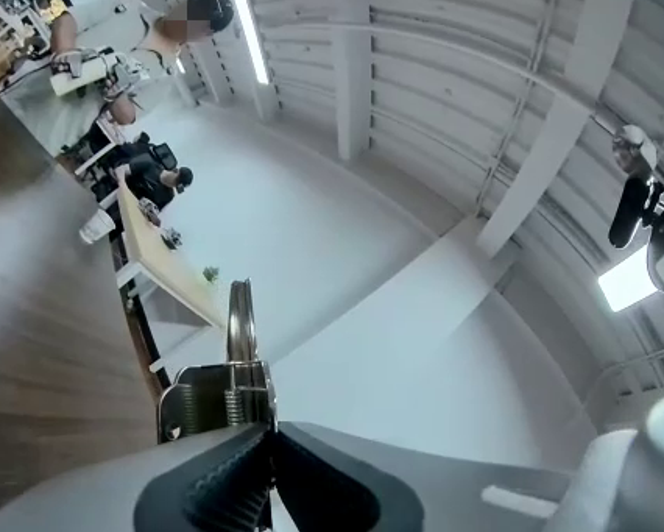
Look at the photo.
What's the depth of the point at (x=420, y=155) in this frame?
Close to 87.7 in.
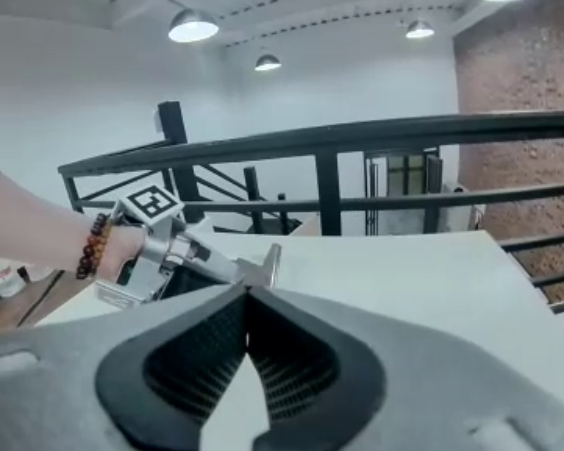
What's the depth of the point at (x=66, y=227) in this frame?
Close to 8.3 in.
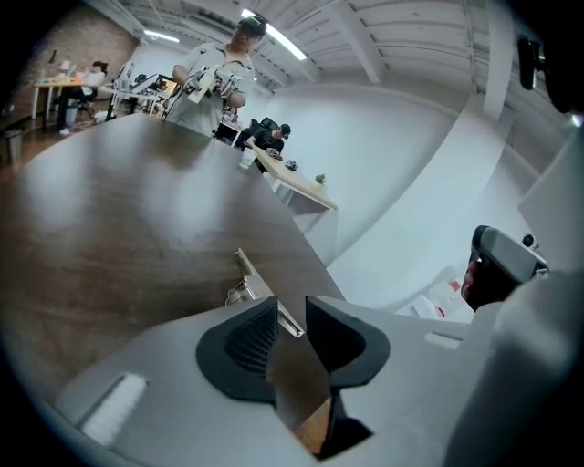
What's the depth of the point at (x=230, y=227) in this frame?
Close to 11.9 in.
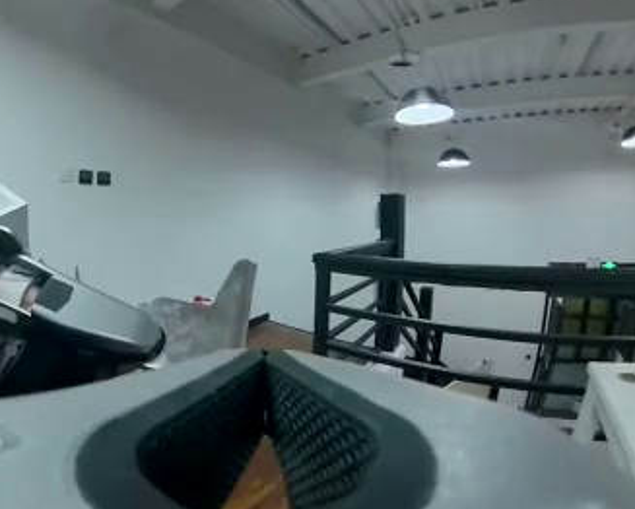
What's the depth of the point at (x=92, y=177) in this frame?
Close to 57.8 in.
